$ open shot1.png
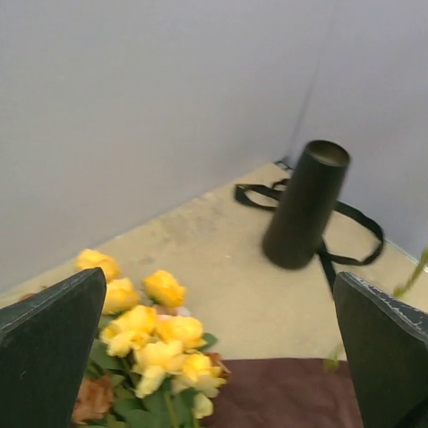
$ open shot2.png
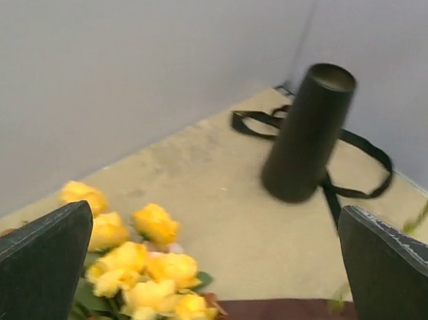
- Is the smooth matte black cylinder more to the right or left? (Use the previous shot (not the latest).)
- Right.
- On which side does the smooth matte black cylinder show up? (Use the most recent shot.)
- Right.
